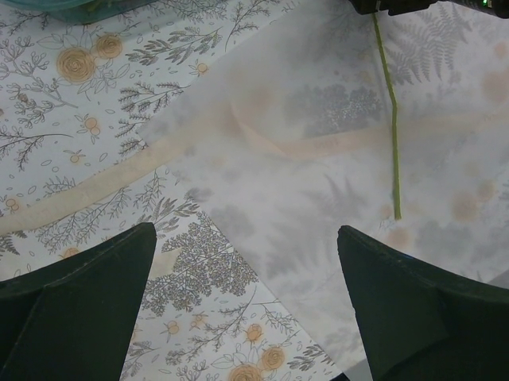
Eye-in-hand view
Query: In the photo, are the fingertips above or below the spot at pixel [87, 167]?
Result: Below.
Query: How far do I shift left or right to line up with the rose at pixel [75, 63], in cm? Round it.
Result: left 19
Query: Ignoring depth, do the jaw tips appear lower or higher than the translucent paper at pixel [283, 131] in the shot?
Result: Lower.
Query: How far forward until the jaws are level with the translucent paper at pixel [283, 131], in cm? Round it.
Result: 21
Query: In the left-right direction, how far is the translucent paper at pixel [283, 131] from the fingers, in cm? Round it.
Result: right 4
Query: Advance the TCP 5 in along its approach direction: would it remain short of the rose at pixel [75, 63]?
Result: Yes.
